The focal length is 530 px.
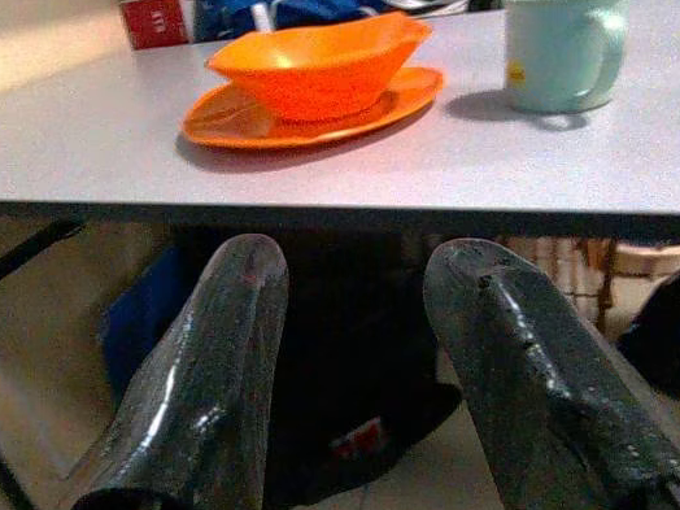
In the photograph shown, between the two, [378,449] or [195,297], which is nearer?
[195,297]

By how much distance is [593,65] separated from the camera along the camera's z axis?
1.194 ft

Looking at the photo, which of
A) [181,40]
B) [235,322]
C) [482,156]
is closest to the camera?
[235,322]

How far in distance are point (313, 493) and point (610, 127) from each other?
2.508ft

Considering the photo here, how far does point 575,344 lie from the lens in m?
0.065

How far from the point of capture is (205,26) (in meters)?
1.028

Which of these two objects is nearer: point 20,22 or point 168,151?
point 168,151

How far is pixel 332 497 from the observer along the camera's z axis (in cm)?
91.5

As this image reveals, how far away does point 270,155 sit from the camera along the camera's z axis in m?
0.392

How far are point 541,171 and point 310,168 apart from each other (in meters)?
0.149

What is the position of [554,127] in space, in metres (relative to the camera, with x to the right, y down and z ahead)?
(0.150, -0.089, 0.368)

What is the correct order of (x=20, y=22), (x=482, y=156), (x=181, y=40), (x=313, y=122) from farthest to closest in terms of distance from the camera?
1. (x=181, y=40)
2. (x=20, y=22)
3. (x=313, y=122)
4. (x=482, y=156)

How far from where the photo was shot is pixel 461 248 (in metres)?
0.092

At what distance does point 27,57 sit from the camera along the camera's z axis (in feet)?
2.814

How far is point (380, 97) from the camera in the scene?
1.485 ft

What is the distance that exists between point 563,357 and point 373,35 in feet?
1.544

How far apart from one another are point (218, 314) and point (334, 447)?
0.890 metres

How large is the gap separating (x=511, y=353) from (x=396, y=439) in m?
0.899

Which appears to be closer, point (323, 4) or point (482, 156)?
point (482, 156)

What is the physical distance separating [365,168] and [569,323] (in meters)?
0.293

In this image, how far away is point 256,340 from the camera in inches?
2.76

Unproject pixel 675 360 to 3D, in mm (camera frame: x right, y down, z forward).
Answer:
(571, 178, 925)

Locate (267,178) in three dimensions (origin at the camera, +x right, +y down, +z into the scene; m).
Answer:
(-0.050, -0.053, 0.357)
